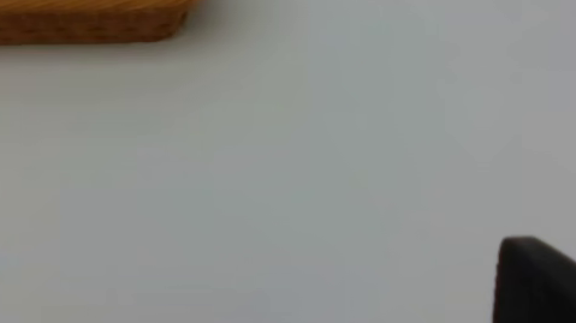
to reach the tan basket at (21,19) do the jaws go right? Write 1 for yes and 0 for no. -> 0
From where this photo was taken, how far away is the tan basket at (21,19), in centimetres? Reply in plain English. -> The tan basket at (21,19) appears at a camera distance of 50.7 centimetres.
